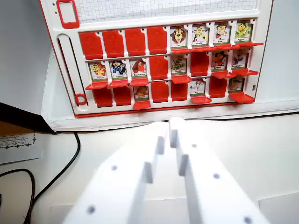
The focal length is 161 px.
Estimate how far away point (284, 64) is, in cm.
27.2
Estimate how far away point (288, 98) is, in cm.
29.1
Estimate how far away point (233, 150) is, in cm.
27.0
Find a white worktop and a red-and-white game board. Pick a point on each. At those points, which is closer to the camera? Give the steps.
White worktop: pixel (262, 140), depth ≈ 27.7 cm
Red-and-white game board: pixel (159, 56), depth ≈ 24.6 cm
Comparison: 24.6 < 27.7
Closer: red-and-white game board
